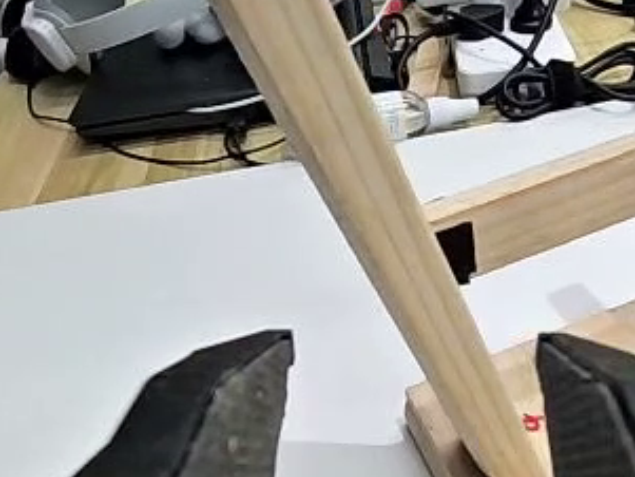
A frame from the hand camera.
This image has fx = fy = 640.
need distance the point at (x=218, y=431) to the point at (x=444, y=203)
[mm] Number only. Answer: 116
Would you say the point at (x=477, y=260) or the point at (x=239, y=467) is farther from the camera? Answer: point at (x=477, y=260)
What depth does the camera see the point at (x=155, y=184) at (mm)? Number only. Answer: 534
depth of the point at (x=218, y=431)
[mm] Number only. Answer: 71
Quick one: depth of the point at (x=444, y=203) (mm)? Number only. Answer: 173
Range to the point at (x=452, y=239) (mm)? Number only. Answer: 170
